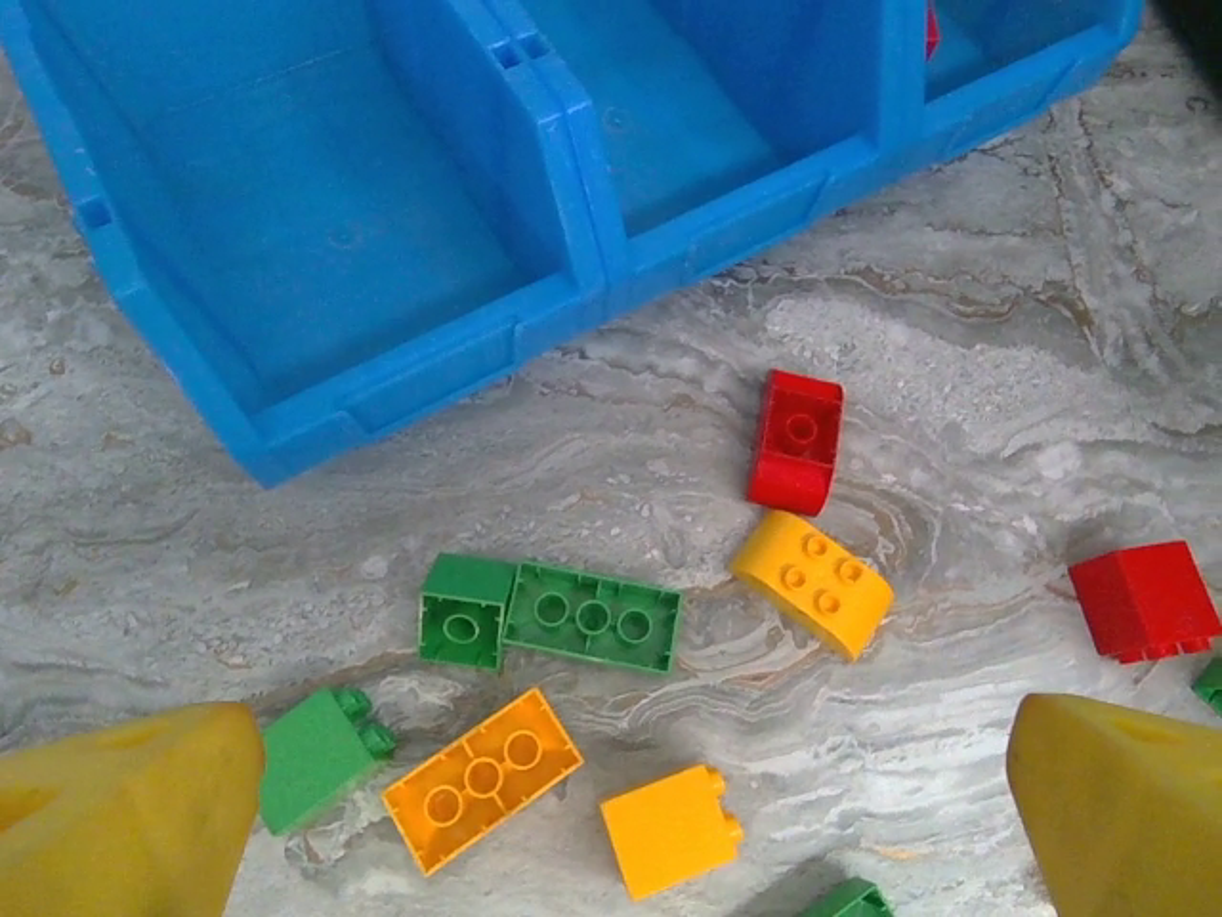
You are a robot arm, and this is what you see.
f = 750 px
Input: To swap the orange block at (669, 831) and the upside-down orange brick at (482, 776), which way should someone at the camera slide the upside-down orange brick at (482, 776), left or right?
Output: Right
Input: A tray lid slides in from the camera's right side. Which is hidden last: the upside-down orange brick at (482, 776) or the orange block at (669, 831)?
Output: The upside-down orange brick
